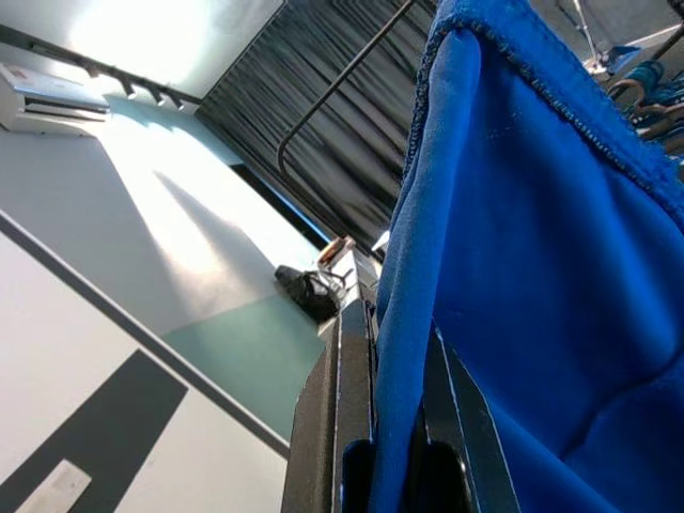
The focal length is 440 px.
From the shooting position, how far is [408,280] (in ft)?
0.243

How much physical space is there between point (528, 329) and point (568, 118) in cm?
5.2

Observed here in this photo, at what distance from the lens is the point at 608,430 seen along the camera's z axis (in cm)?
11.8

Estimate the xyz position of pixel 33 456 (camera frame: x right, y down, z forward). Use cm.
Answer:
(-65.5, 42.2, 90.5)

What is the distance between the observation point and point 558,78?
0.311ft

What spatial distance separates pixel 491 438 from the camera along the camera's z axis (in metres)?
0.065

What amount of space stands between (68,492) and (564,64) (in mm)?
1160

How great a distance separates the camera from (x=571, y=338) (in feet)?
0.371

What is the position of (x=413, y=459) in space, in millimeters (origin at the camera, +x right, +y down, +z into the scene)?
(10, 31, 65)

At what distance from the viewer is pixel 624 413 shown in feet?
0.389

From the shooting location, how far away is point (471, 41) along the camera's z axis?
3.44 inches

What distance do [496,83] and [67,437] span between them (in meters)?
1.190

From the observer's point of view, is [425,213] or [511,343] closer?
[425,213]

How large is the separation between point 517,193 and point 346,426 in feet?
0.226

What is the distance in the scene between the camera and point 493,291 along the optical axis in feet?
0.353

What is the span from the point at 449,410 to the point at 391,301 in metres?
0.020

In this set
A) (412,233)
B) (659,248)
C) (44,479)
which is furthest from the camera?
(44,479)

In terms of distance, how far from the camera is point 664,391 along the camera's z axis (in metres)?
0.116

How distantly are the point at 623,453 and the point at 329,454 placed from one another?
10.0cm

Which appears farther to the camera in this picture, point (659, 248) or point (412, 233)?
point (659, 248)

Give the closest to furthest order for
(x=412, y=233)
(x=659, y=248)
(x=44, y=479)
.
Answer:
(x=412, y=233)
(x=659, y=248)
(x=44, y=479)

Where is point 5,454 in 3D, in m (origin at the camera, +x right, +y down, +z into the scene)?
(-0.686, 0.402, 0.873)
